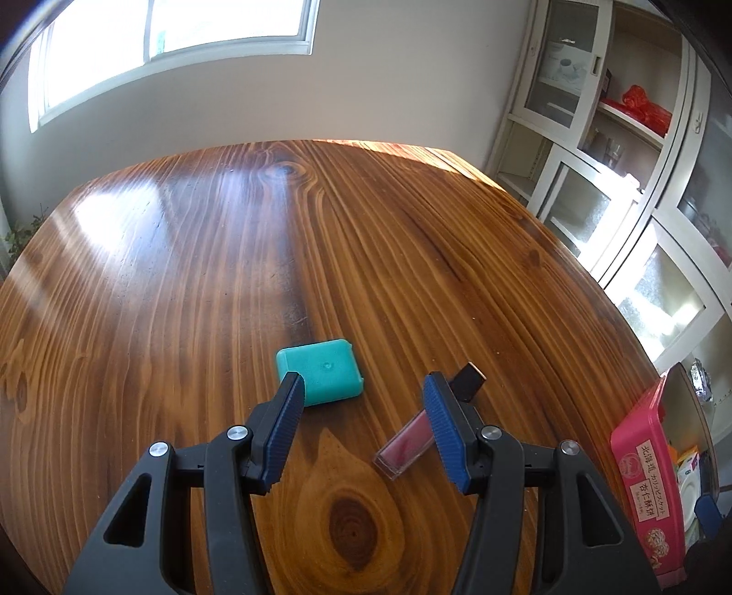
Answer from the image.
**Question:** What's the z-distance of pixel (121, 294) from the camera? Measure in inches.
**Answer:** approx. 7.6 inches

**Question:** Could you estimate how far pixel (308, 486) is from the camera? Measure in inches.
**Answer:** approx. 5.2 inches

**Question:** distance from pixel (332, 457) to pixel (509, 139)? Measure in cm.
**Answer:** approx. 159.0 centimeters

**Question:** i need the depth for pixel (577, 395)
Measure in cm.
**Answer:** approx. 19.4 centimeters

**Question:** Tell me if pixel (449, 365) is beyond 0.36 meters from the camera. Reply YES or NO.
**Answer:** NO

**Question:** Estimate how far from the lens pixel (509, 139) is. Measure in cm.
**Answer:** approx. 113.5 centimeters

